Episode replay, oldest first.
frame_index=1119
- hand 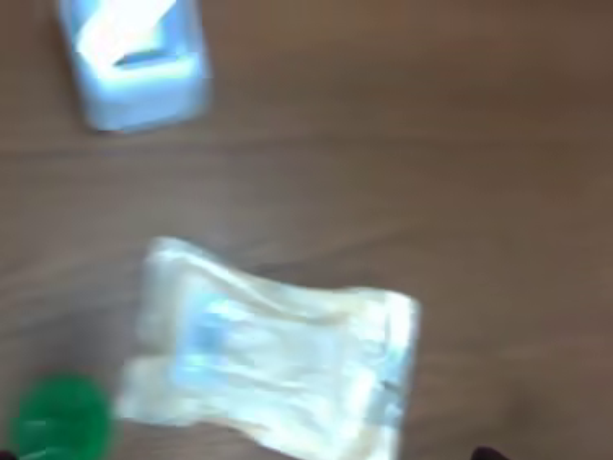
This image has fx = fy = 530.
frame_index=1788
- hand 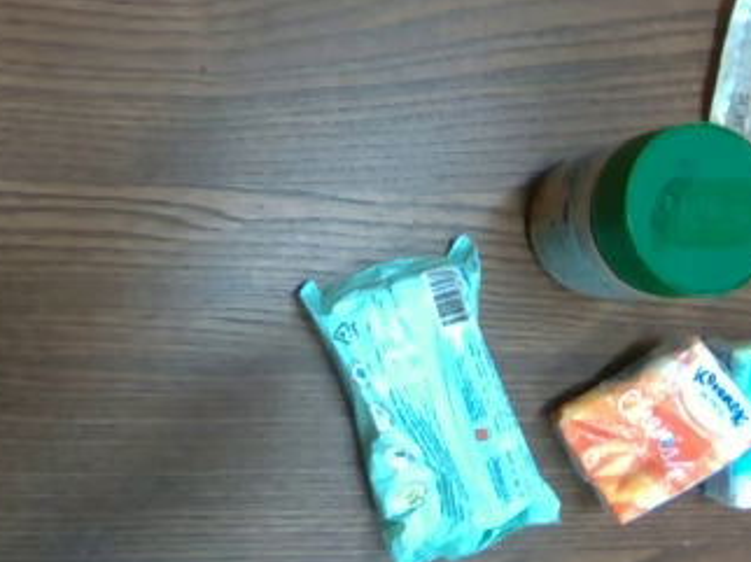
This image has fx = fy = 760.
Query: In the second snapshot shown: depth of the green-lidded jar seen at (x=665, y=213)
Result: Estimated at 0.277 metres.
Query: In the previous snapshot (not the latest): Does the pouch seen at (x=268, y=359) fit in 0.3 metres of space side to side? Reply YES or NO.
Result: YES
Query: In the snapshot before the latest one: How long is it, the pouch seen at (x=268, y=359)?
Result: Maybe 0.250 metres.
